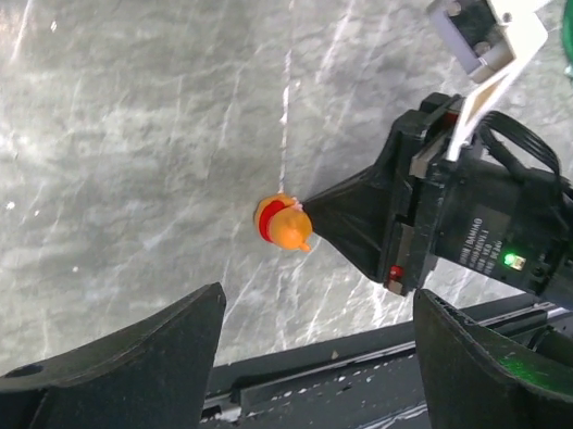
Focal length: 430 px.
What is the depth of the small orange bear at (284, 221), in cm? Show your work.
Physical span ~ 3.8 cm
Edges: (254, 218), (311, 224)
Apparent span = sqrt((311 - 254)**2 + (224 - 218)**2) = 57 px
Distance from the camera = focal length * physical span / apparent span = 430 * 3.8 / 57 = 28.7 cm
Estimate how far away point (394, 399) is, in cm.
41.3
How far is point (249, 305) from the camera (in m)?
0.300
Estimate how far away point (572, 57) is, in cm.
41.7
